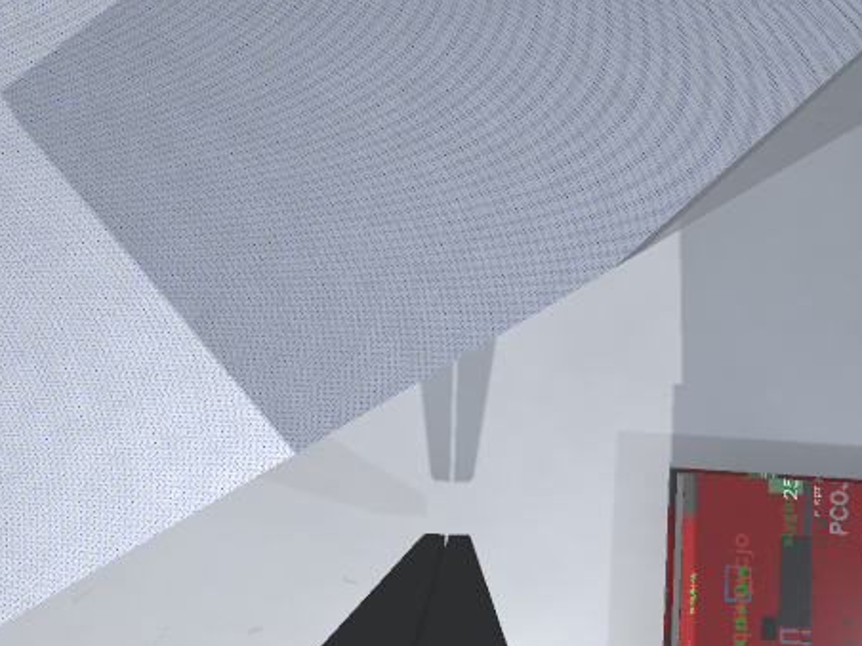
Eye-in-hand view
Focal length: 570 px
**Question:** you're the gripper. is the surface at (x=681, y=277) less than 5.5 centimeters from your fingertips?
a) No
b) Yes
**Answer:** a)

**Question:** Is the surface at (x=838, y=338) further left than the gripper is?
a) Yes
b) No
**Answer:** b)

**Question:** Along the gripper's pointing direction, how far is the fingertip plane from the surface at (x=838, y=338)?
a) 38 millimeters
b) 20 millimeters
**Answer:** b)

